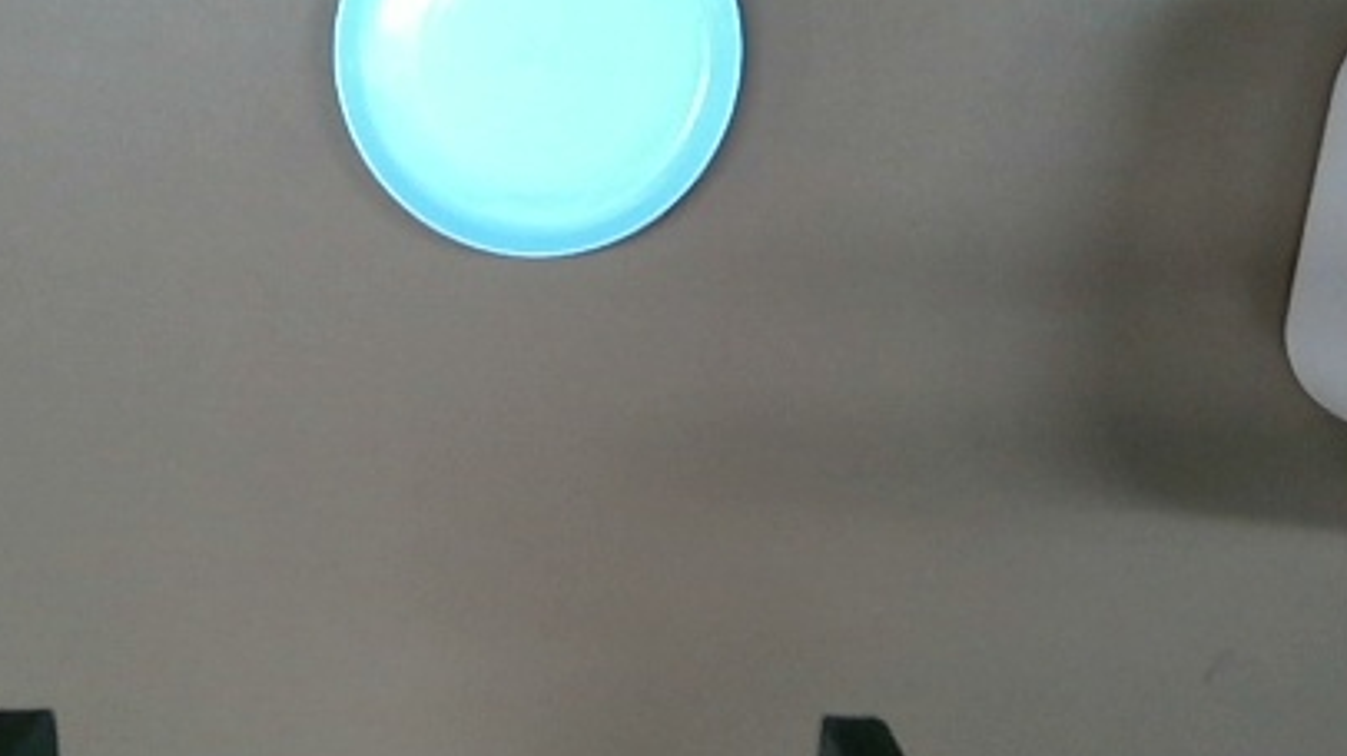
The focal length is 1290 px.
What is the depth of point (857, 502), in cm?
63.3
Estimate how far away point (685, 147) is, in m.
0.60
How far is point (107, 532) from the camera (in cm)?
65.6
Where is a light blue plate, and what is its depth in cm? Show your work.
Pixel: (542, 31)
Edges: (336, 51), (741, 51)
Size in pixels = 741 − 336 = 405 px
Actual size ≈ 18.5 cm
Depth = focal length × actual size ÷ size in pixels = 1290 × 18.5 ÷ 405 = 58.9 cm
